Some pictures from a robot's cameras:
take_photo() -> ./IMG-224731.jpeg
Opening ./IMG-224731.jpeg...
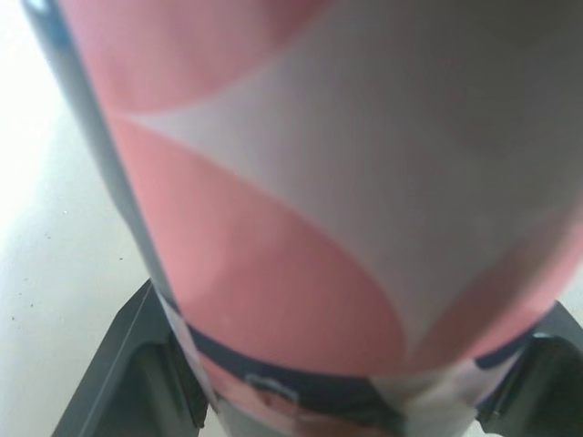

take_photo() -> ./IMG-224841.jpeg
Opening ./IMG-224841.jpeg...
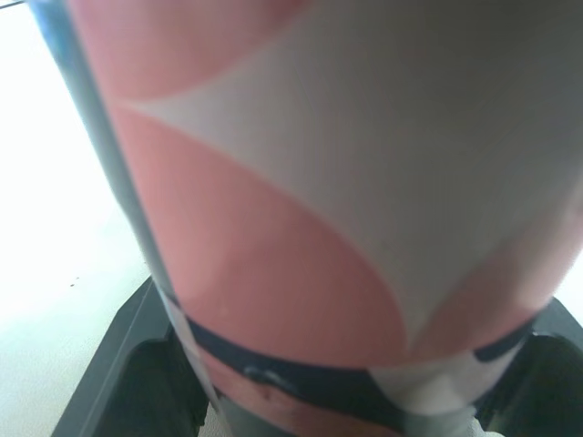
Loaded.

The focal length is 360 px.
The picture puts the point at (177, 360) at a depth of 0.064 metres.
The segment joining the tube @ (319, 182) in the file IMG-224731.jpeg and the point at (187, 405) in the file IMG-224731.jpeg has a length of 0.052 metres.
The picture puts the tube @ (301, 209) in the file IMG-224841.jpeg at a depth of 0.045 metres.
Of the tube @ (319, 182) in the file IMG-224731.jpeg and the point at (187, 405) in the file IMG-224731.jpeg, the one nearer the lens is the tube @ (319, 182) in the file IMG-224731.jpeg.
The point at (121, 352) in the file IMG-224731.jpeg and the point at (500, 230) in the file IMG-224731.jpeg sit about 0.063 metres from each other.
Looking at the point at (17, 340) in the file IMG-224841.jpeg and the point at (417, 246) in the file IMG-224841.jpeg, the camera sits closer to the point at (417, 246) in the file IMG-224841.jpeg.
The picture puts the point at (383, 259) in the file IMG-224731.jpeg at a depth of 0.049 metres.
